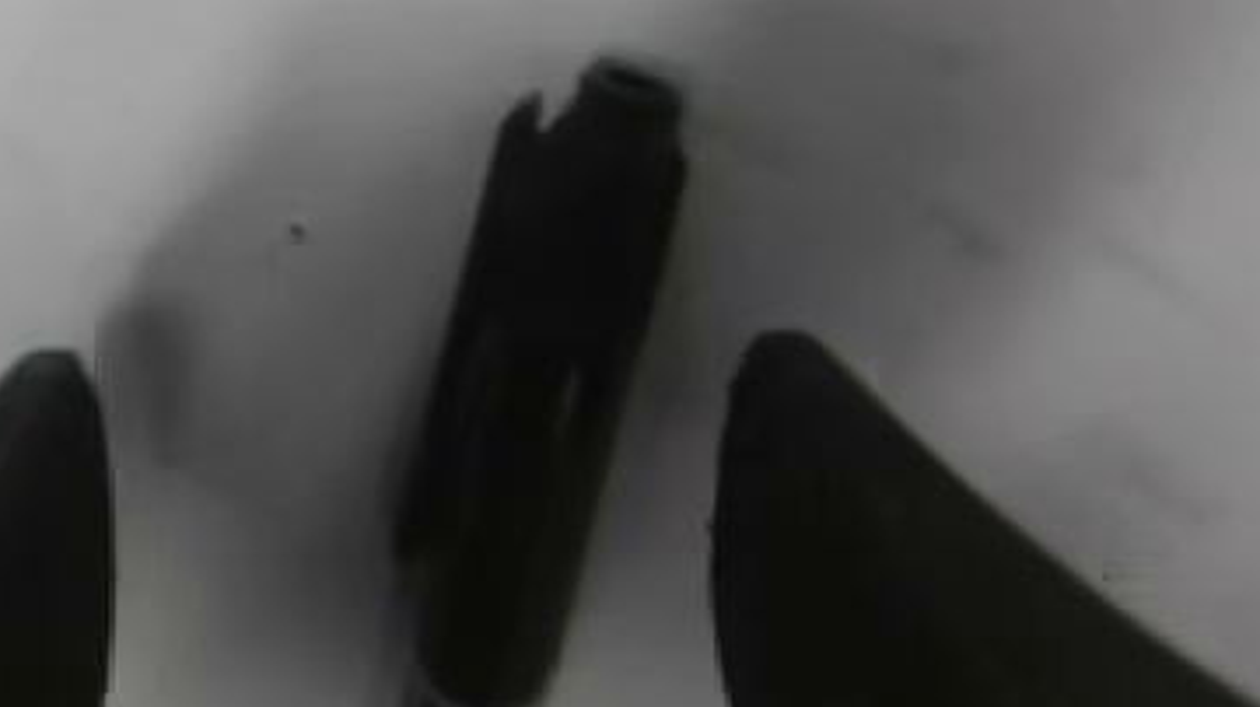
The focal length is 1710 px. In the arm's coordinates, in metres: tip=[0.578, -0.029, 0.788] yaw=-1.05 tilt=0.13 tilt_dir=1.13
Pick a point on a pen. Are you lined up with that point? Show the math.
Pen: pixel (516, 540)
Going straight down, the gripper lands at: (418, 488)
Error right in the image: about 0.007 m
Error up in the image: about -0.002 m
Image right, in the arm's axes = (cos(yaw), sin(yaw)) = (cos(-1.05), sin(-1.05)) = (0.498, -0.867)
Image up, in the arm's axes = (-sin(yaw), cos(yaw)) = (0.867, 0.498)
Move = error right * image right + error up * image up = 0.007 * (0.498, -0.867) + (-0.002) * (0.867, 0.498) = (0.002, -0.007) m
New position = tip + move = (0.578, -0.029) + (0.002, -0.007) = (0.580, -0.036) m
Length of the move = sqrt(0.002^2 + (-0.007)^2) = 0.007 m
Lined up (within 0.02 m)? 0.007 < 0.02, so yes
